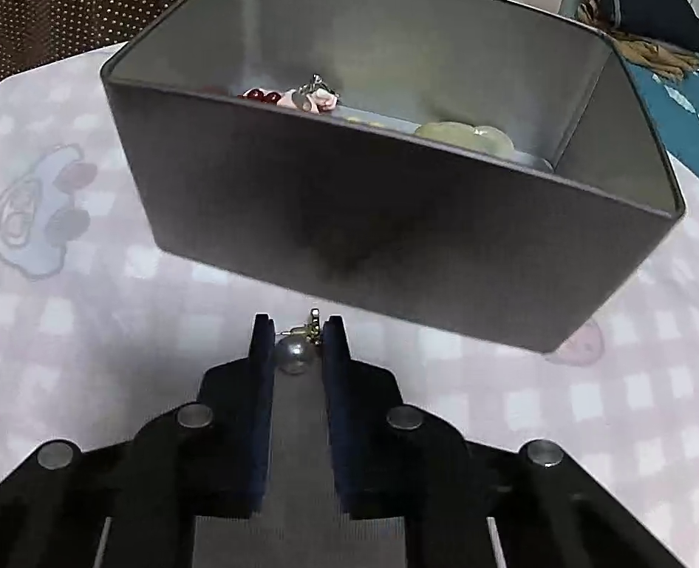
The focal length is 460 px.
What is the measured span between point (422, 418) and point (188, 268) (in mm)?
92

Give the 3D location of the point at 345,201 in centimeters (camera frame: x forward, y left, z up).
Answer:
(9.8, 0.1, 1.8)

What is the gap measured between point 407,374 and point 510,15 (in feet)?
0.403

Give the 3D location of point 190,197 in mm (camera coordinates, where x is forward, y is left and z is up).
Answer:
(114, 42, 22)

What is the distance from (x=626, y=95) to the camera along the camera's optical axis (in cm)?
11.7

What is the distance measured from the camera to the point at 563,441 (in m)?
0.124

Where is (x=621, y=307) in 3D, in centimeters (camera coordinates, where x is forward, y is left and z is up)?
(15.0, -10.2, -1.2)

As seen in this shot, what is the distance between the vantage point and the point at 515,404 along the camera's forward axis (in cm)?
12.9

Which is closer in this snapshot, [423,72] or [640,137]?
[640,137]

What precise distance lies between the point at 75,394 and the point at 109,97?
84 mm

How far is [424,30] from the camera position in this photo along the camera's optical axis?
0.145 meters

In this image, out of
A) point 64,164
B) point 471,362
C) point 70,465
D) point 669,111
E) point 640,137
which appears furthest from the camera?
point 669,111

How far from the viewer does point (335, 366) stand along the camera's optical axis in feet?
0.333

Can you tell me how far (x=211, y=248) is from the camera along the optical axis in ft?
0.432

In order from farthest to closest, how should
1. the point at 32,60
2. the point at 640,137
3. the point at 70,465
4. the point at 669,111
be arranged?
the point at 669,111
the point at 32,60
the point at 640,137
the point at 70,465

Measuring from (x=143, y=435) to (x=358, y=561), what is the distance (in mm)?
66

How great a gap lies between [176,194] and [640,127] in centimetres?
13.3

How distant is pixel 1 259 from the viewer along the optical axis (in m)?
0.131

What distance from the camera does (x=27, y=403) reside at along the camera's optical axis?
109 millimetres

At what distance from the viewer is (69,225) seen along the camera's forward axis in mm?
143

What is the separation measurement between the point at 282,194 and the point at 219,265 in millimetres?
48

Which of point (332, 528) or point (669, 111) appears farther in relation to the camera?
point (669, 111)

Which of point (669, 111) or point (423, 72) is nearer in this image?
point (423, 72)
